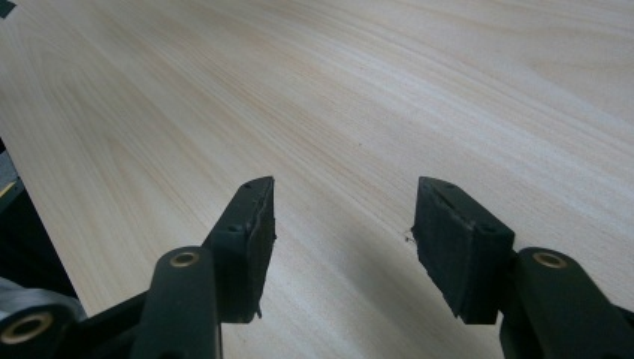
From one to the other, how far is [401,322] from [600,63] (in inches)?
5.59

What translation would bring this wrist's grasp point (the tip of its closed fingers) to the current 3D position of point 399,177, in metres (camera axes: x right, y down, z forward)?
(0.030, -0.007, 0.038)

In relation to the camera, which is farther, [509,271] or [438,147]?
[438,147]

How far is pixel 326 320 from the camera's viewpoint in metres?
0.137

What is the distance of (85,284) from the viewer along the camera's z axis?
182 millimetres

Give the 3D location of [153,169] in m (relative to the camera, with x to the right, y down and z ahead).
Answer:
(-0.101, -0.006, 0.200)

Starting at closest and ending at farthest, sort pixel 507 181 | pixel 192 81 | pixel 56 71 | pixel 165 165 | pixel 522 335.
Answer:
1. pixel 522 335
2. pixel 507 181
3. pixel 165 165
4. pixel 192 81
5. pixel 56 71

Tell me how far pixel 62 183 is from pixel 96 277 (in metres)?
0.083

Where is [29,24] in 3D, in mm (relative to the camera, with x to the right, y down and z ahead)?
(-291, -156, 328)

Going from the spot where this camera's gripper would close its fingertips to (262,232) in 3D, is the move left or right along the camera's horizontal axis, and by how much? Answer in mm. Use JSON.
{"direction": "left", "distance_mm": 23}

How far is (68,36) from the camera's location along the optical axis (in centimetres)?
29.6

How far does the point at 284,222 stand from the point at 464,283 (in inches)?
4.01

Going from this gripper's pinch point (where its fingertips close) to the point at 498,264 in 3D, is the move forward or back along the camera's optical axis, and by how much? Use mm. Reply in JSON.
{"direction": "back", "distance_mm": 45}

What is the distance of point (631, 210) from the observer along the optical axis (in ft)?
0.391

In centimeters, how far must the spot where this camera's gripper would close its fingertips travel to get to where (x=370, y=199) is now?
4.2

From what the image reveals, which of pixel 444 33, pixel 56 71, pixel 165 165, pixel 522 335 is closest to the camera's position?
pixel 522 335

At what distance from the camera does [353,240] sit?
0.480 feet

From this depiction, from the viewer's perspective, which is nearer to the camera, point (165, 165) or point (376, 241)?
point (376, 241)

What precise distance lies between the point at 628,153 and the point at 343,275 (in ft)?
0.404

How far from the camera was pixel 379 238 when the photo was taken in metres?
0.143

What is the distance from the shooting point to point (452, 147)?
14.9 centimetres

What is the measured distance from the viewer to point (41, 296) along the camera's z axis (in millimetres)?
226

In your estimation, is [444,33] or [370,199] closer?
[370,199]

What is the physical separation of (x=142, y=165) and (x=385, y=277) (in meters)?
0.162

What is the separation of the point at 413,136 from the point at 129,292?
0.168 meters

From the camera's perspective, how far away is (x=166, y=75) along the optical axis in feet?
0.757

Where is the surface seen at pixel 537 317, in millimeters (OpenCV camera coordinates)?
(35, 22, 51)
